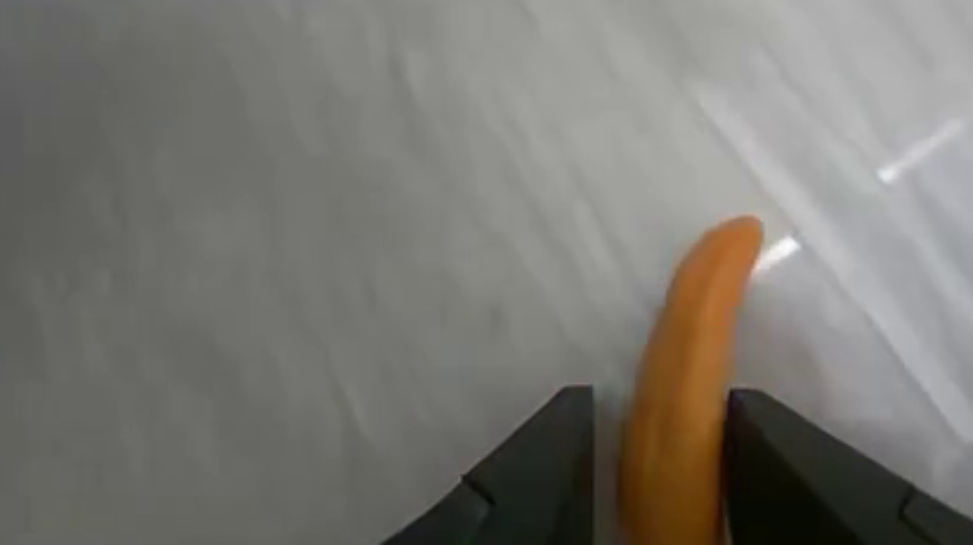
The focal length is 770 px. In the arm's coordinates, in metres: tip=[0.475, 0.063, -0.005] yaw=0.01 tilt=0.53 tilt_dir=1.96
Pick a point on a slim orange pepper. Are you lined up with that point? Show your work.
Slim orange pepper: pixel (688, 409)
Going straight down, the gripper lands at: (665, 413)
Gap right in the image ~ 0.004 m
Gap up in the image ~ 0.001 m
Image right, in the arm's axes = (cos(yaw), sin(yaw)) = (cos(0.01), sin(0.01)) = (1.000, 0.010)
Image up, in the arm's axes = (-sin(yaw), cos(yaw)) = (-0.010, 1.000)
Move = gap right * image right + gap up * image up = 0.004 * (1.000, 0.010) + 0.001 * (-0.010, 1.000) = (0.004, 0.001) m
Goal = tip + move = (0.475, 0.063) + (0.004, 0.001) = (0.479, 0.064) m
Distance to move = sqrt(0.004**2 + 0.001**2) = 0.004 m
Lined up (within 0.02 m)? 0.004 < 0.02, so yes
